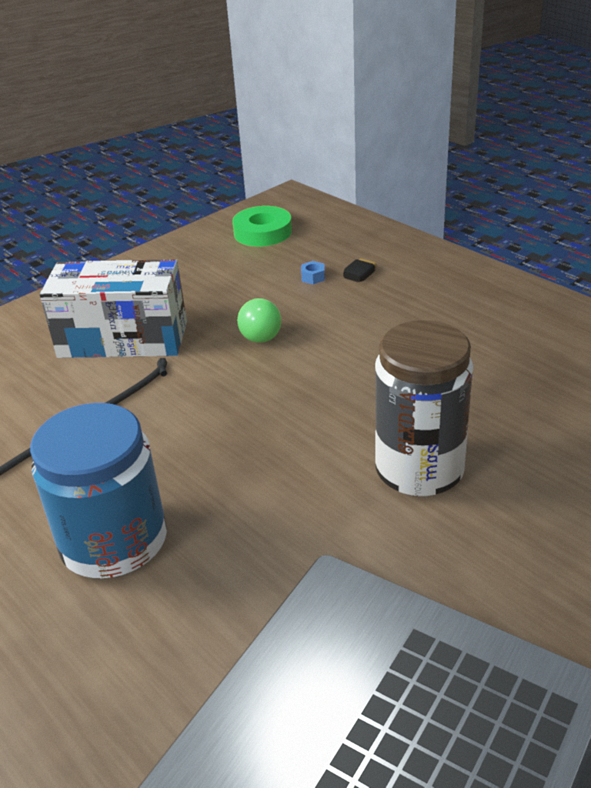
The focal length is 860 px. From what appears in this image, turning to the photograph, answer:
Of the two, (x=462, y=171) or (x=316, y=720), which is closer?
(x=316, y=720)

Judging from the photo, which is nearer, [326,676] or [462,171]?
[326,676]

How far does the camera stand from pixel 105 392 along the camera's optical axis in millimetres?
828

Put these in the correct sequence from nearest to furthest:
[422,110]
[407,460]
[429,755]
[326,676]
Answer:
1. [429,755]
2. [326,676]
3. [407,460]
4. [422,110]

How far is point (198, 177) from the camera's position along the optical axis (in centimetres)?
297.0

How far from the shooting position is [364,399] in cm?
79.7

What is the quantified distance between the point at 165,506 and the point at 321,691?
22.0cm

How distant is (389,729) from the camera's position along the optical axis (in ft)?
1.711

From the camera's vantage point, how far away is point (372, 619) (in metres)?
0.586

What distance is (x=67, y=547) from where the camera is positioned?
625 millimetres

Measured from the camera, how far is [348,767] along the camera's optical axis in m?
0.503

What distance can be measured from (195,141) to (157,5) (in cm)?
49.3

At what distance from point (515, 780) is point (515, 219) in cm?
229.2

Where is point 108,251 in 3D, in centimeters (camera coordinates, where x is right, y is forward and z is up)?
(-55.9, 257.7, 42.6)

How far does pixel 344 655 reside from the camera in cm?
56.5

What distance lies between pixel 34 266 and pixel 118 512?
2077 mm

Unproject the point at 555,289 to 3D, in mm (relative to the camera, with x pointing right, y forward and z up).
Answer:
(281, 930, 112)
